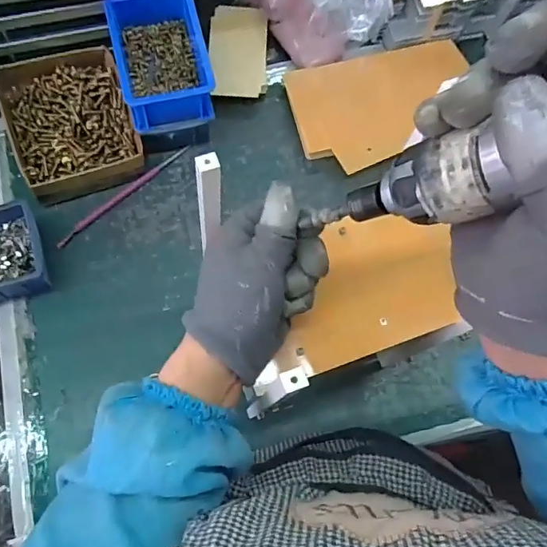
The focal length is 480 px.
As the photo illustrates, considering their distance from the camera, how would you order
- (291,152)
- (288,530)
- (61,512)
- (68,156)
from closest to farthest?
(288,530) → (61,512) → (68,156) → (291,152)

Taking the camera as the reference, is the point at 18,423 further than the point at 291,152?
No

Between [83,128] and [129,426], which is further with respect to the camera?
[83,128]

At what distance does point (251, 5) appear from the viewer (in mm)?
680

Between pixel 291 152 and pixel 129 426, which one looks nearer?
pixel 129 426

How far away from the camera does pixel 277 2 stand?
2.106 feet

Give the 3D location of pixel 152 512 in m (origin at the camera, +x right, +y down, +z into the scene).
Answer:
(-0.071, 0.139, 0.268)

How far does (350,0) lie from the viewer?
0.638 m

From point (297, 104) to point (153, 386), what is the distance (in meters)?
0.458

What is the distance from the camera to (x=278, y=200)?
303mm

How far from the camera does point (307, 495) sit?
313 mm

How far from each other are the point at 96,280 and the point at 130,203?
0.106m

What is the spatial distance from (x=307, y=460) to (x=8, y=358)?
0.344m

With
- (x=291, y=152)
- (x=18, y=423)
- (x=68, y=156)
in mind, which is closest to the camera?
(x=18, y=423)

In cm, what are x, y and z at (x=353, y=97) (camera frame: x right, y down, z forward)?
(9.7, -21.8, 62.7)

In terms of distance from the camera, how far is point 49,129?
1.872ft

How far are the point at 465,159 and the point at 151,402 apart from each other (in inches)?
8.03

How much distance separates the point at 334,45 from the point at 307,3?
0.063 metres

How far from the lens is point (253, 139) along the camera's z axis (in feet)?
2.079

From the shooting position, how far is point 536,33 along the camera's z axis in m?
0.183

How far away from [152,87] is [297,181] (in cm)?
20.3

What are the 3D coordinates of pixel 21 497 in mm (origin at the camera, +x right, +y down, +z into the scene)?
(-255, 227, 457)

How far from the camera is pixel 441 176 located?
0.696ft
